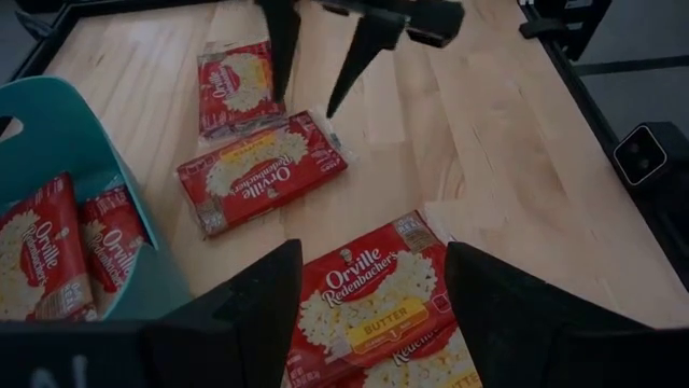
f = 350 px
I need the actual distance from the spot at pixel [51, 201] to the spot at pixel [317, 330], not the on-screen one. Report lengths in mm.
271 mm
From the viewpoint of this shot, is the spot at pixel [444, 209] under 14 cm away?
No
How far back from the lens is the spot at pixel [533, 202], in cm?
33.5 cm
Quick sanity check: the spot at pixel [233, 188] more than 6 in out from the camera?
Yes
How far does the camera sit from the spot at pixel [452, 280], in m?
0.099 m
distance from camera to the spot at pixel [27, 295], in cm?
27.6 cm
